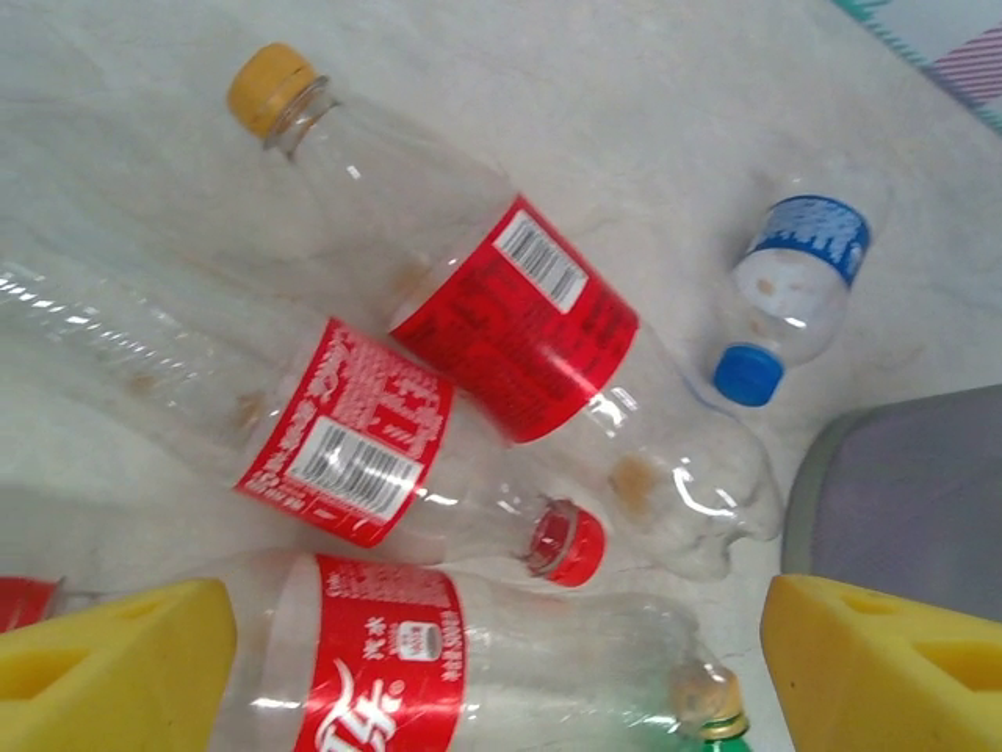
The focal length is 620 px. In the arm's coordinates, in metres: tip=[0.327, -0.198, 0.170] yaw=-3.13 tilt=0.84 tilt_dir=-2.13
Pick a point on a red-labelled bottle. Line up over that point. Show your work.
Red-labelled bottle: at (376, 658)
Spot straight below the gripper: (314, 567)
Gap right in the picture ≈ 0.014 m
Gap up in the picture ≈ -0.023 m
Picture right, in the arm's axes = (cos(yaw), sin(yaw)) = (cos(-3.13), sin(-3.13)) = (-1.000, -0.012)
Picture up, in the arm's axes = (-sin(yaw), cos(yaw)) = (0.012, -1.000)
Move = gap right · picture right + gap up · picture up = 0.014 · (-1.000, -0.012) + (-0.023) · (0.012, -1.000) = (-0.014, 0.023) m
Target = tip + move = (0.327, -0.198) + (-0.014, 0.023) = (0.313, -0.175) m
Distance to move = √((-0.014)² + 0.023²) = 0.027 m
Lined up before moving (within 0.02 m)? 0.027 ≥ 0.02, so no
